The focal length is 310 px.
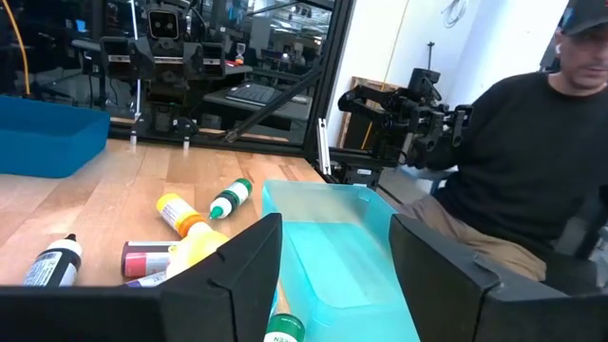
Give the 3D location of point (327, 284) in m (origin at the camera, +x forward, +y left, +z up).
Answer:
(0.370, -0.025, -0.133)

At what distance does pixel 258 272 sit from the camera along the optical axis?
2.96 inches

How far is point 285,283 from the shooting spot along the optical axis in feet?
1.149

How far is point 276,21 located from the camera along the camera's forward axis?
10.891 ft

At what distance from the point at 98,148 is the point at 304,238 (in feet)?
1.378

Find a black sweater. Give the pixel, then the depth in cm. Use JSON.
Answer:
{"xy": [532, 180], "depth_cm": 68.5}

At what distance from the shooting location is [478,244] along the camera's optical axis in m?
0.754

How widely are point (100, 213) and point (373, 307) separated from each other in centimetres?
36.4

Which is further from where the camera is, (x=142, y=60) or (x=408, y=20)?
(x=408, y=20)

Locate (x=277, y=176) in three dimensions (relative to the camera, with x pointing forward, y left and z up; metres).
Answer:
(0.668, 0.063, -0.005)

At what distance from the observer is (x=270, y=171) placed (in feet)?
2.239

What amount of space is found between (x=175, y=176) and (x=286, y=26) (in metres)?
3.250

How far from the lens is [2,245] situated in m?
0.314

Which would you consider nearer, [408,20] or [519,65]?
[519,65]

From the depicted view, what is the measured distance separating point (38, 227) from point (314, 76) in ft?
1.944

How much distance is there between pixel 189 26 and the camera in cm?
54.4

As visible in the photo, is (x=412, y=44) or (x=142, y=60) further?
(x=412, y=44)

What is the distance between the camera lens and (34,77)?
282.7 centimetres
